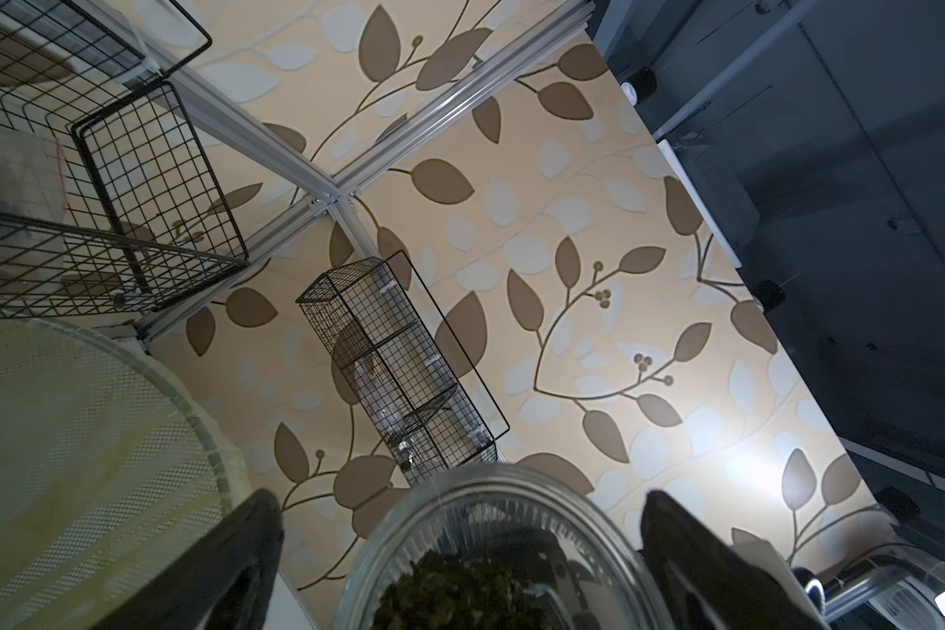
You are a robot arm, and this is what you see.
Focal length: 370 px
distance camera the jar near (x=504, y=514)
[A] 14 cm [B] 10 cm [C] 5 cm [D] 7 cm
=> B
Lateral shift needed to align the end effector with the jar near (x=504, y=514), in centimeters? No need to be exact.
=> Right by 1 cm.
